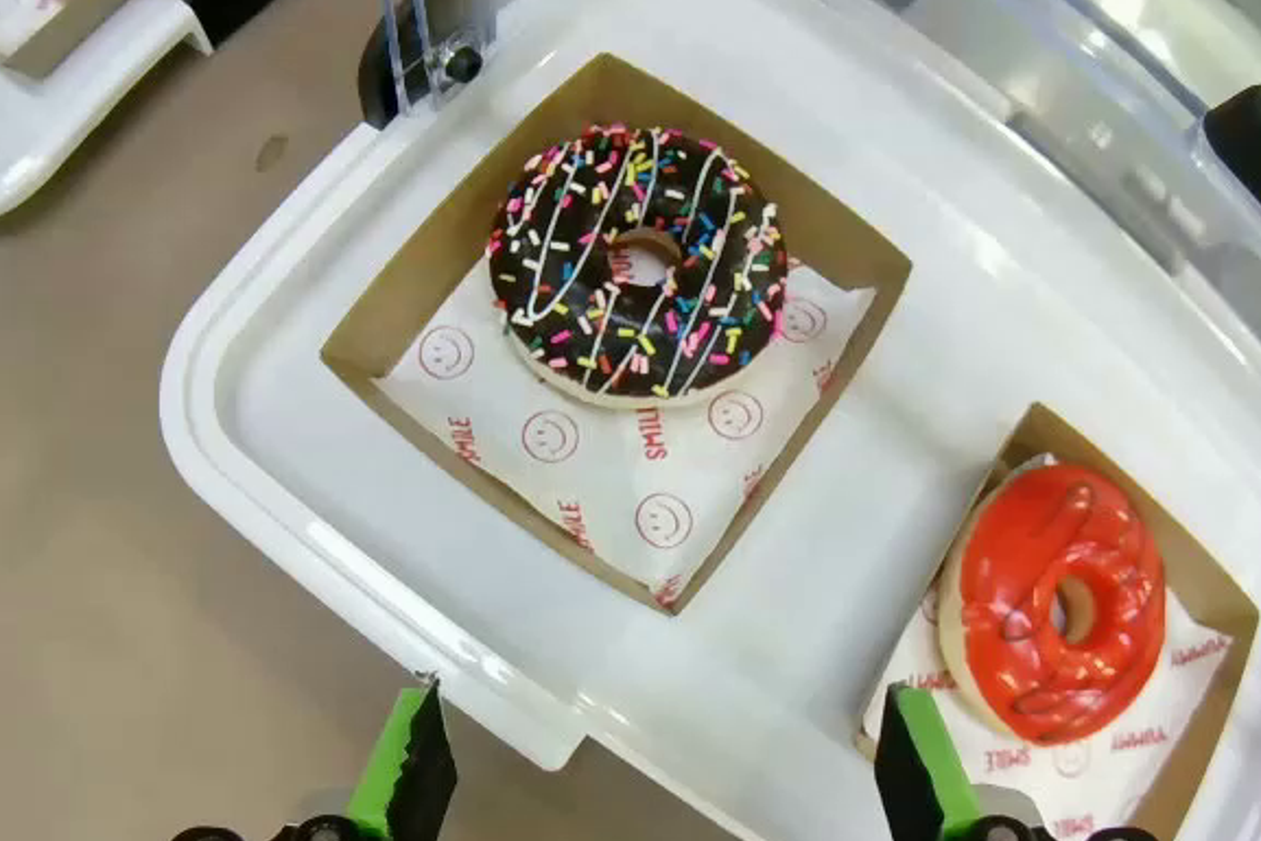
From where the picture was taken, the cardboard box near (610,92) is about 24.7 centimeters away.
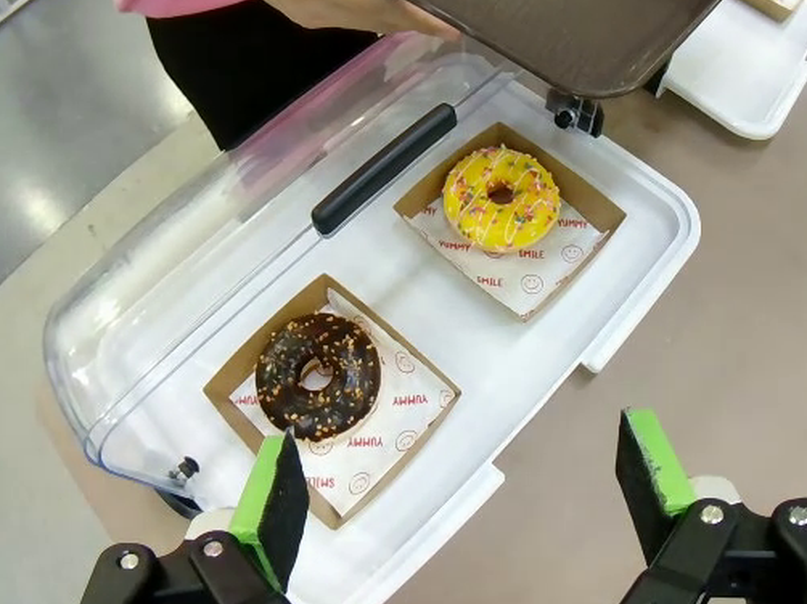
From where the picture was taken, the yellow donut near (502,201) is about 46.7 centimeters away.
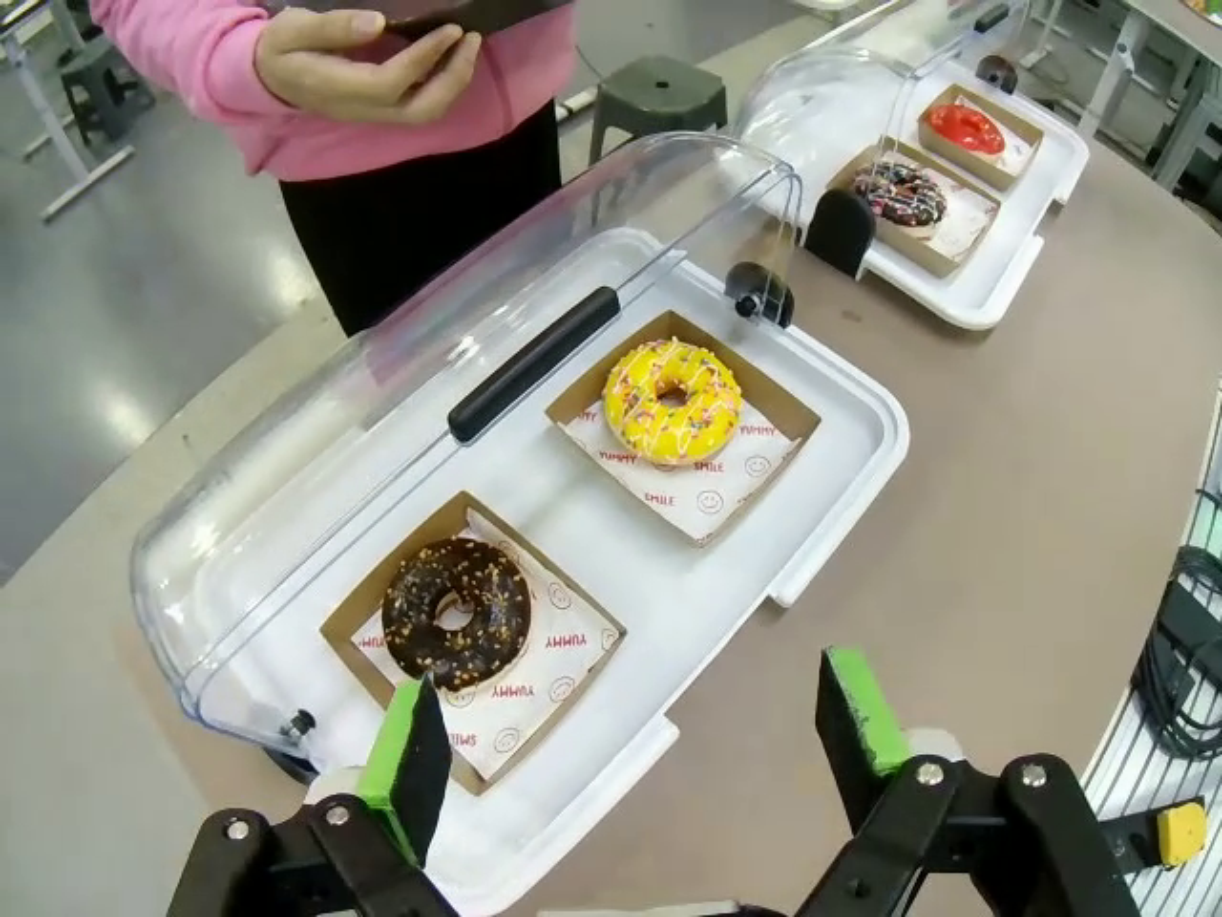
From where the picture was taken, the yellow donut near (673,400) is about 48.3 centimeters away.
